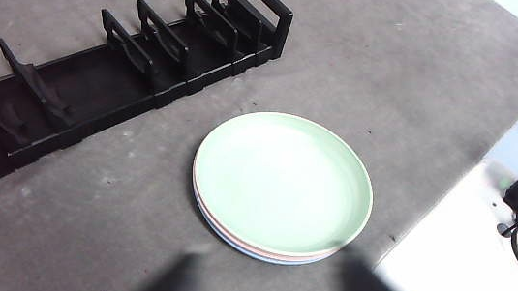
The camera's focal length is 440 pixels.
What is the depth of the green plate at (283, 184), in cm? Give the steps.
True size ≈ 20.7 cm
Edges: (201, 143), (364, 224)
Size in the image = √((364 - 201)² + (224 - 143)²) = 182 px
Distance = focal length · true size / size in the image = 440 · 20.7 / 182 = 50.0 cm
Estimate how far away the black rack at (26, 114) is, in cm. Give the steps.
True size ≈ 13.2 cm
Edges: (102, 10), (146, 110)
Size in the image = √((146 - 102)² + (110 - 10)²) = 109 px
Distance = focal length · true size / size in the image = 440 · 13.2 / 109 = 53.3 cm
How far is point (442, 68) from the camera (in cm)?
74.1
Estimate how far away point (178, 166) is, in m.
0.512
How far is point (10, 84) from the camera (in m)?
0.510
